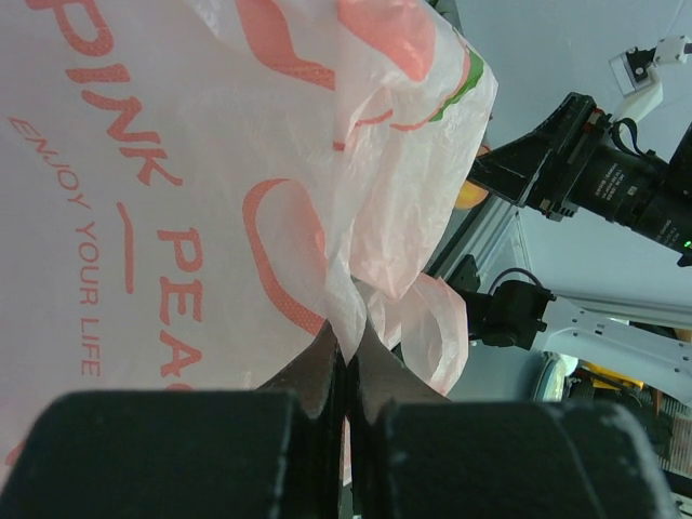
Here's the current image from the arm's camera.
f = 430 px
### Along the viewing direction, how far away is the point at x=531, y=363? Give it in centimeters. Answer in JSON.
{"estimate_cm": 99.5}

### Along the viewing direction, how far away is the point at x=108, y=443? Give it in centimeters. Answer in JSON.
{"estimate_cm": 3.1}

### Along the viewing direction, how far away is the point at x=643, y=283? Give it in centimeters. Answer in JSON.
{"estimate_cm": 79.3}

